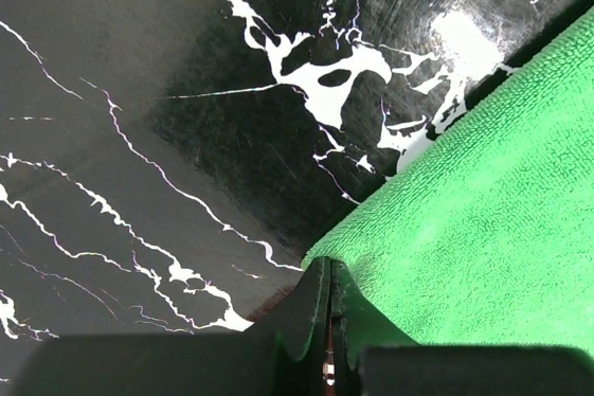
Fingertips to the green towel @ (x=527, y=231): how far, in inches?
Answer:
My estimate: 2.7 inches.
